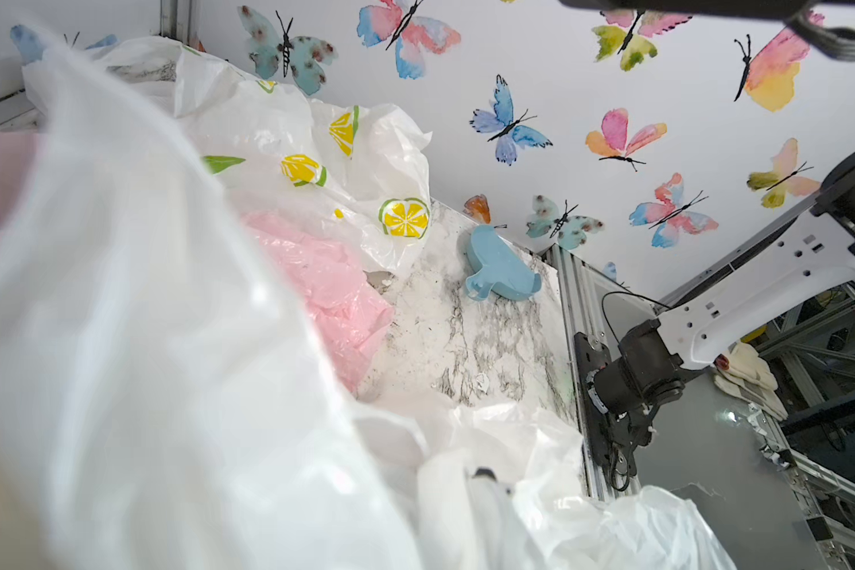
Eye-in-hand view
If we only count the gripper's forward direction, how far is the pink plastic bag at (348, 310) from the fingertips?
24 centimetres.

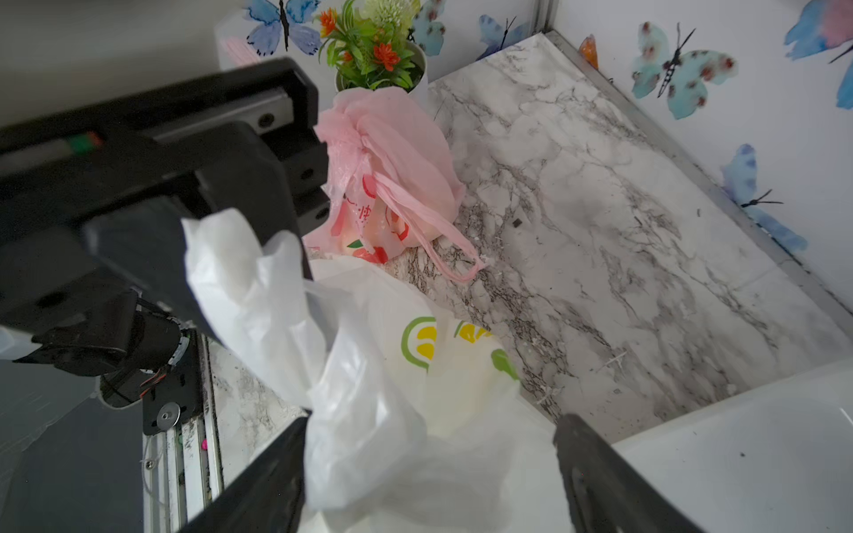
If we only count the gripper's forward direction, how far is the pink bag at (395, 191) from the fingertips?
25 centimetres.

